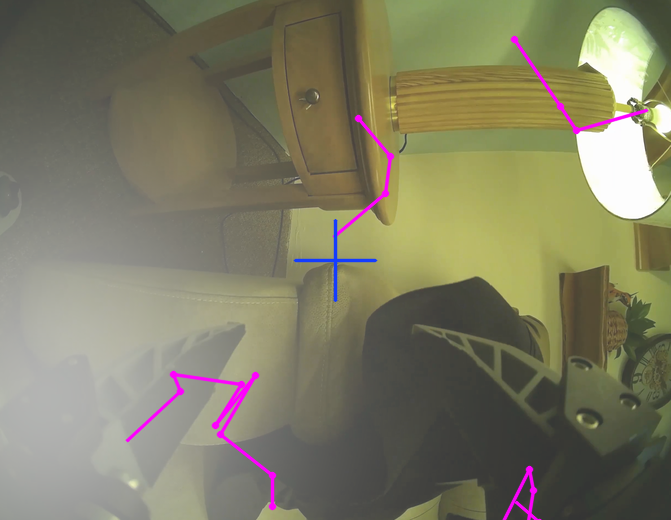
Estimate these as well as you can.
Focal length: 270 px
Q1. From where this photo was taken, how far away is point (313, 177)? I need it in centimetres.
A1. 40.6 cm

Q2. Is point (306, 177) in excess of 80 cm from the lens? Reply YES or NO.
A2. NO

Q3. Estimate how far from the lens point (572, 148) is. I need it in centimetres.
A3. 108.7 cm

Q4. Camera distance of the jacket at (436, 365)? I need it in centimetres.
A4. 9.8 cm

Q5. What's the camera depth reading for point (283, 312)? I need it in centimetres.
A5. 23.5 cm

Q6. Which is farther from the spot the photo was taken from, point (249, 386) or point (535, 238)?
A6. point (535, 238)

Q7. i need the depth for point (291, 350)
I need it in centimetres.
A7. 24.0 cm

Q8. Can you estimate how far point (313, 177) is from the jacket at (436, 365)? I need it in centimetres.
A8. 35.8 cm

